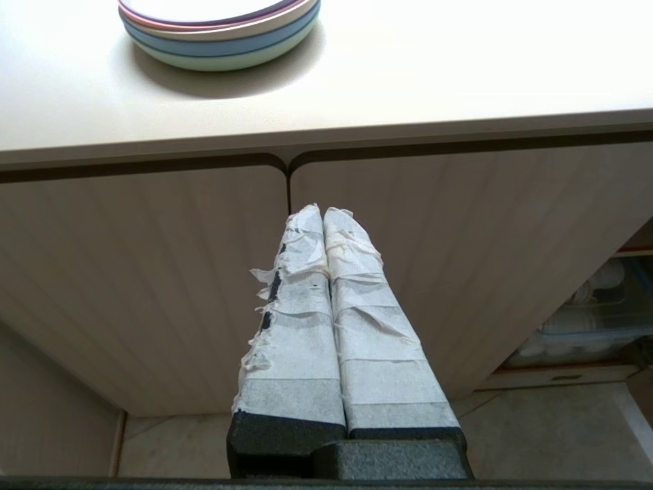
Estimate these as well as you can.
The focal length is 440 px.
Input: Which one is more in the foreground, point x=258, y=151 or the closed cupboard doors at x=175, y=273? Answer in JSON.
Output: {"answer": "point x=258, y=151"}
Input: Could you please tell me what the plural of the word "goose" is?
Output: Geese
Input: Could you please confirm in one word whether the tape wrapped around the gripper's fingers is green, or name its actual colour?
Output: White
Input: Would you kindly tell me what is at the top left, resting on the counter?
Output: A stack of colourful dishes
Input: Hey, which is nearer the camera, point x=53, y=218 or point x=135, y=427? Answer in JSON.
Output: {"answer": "point x=53, y=218"}
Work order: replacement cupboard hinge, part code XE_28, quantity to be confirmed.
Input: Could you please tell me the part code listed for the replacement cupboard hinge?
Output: The part code listed for the hinge is XE_28.
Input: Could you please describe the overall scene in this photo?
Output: A gripper with two fingers wrapped in frayed white tape points toward a pale counter with cupboard doors beneath it. A stack of colourful rounded dishes sits on the counter, and an open storage area with a clear container is visible at the right. A light floor shows along the bottom.
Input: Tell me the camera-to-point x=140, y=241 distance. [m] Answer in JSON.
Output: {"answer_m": 0.452}
